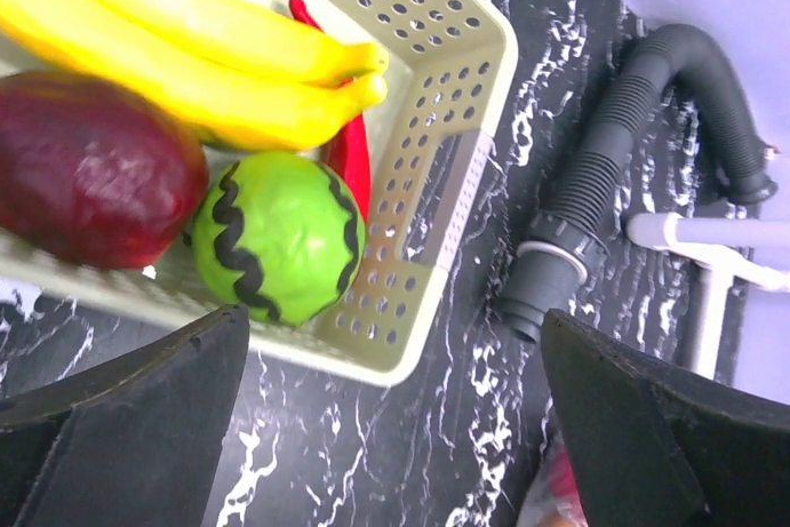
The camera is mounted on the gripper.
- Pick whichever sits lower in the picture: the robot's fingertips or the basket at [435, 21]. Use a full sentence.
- In the picture, the robot's fingertips appear lower than the basket at [435, 21].
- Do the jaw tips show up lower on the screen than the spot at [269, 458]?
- No.
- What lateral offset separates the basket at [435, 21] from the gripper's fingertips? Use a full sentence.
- Relative to the jaws, the side-to-side position of the basket at [435, 21] is 22 millimeters to the right.
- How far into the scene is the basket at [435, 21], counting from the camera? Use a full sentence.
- The depth at the basket at [435, 21] is 283 millimeters.
